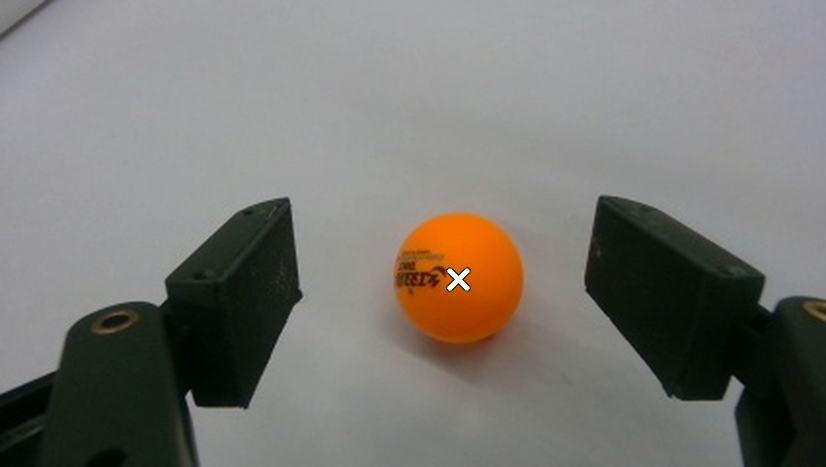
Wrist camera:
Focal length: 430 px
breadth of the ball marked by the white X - 4 centimeters
